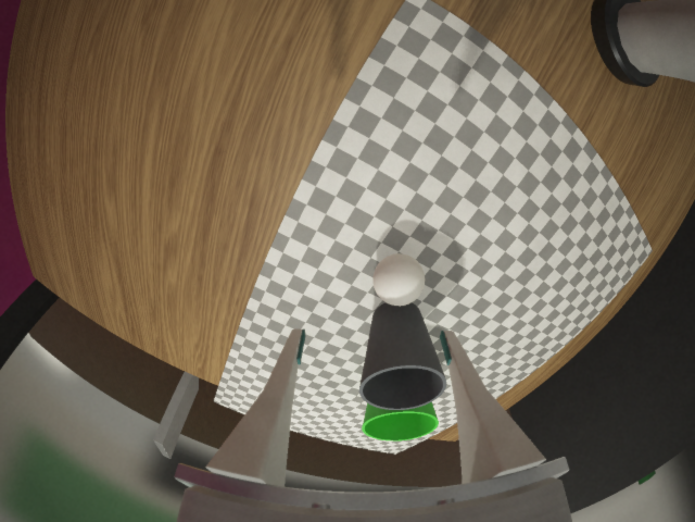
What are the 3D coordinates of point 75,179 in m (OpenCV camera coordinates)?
(-0.317, -0.094, 0.211)

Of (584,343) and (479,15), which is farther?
(584,343)

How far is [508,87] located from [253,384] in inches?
18.10

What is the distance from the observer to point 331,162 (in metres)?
0.201

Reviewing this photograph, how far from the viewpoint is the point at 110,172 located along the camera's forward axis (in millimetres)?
208

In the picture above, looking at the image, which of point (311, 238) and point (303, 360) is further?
point (303, 360)

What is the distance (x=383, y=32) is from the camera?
0.481 feet

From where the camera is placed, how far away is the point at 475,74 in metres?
0.155

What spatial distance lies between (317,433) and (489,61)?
0.585 m

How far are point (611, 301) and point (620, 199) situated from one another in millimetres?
159

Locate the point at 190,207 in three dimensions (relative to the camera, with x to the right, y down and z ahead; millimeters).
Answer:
(-143, -49, 228)

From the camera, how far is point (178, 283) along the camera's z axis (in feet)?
0.918

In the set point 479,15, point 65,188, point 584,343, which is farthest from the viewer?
point 584,343

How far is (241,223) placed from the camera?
23.5cm

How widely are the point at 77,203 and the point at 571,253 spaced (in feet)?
1.847

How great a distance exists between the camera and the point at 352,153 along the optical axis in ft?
0.644

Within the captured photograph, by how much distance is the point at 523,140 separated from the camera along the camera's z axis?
0.177 meters
